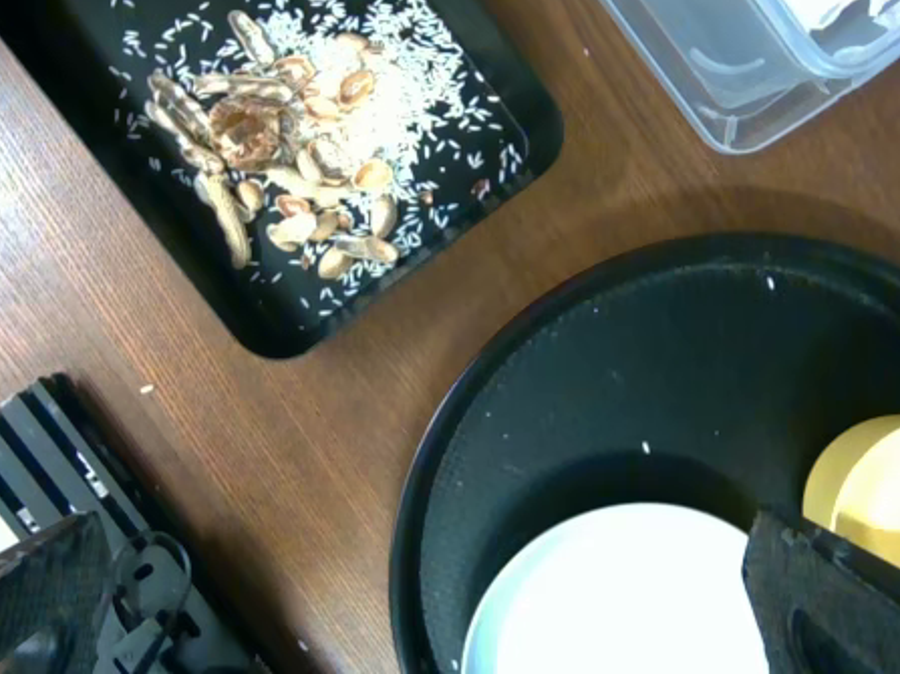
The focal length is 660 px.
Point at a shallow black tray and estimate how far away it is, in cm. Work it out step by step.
Position in the image: (667, 389)
Opposite edges: (629, 253), (719, 516)
Apparent size = sqrt((719 - 629)^2 + (516 - 253)^2) = 278 px
Physical size ≈ 15.5 cm
Depth = focal length * physical size / apparent size = 660 * 15.5 / 278 = 36.8 cm
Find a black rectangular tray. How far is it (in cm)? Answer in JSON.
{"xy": [63, 1], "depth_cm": 33.9}
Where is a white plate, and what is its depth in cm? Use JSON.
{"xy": [615, 600], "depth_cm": 35.8}
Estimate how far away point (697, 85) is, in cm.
34.3
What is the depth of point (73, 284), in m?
0.349
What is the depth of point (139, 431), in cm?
35.5
